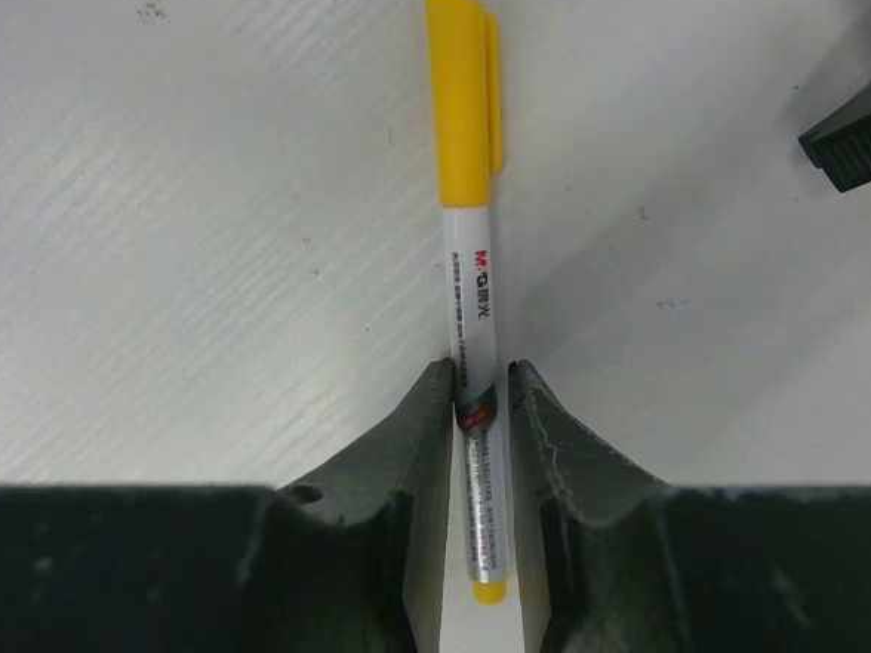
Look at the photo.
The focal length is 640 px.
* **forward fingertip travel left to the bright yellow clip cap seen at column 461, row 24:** 0.04m
